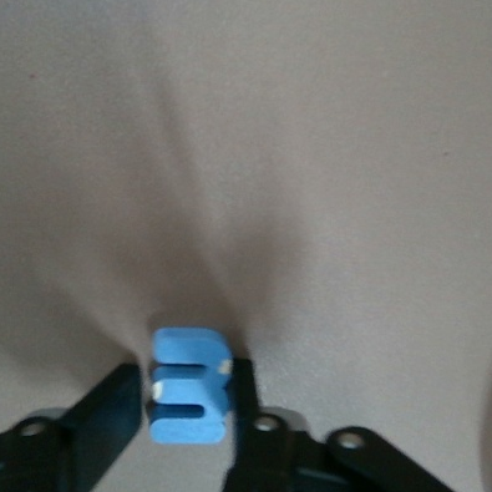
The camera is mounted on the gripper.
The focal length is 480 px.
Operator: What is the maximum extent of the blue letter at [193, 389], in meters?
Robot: The estimate for the length of the blue letter at [193, 389] is 0.037 meters.
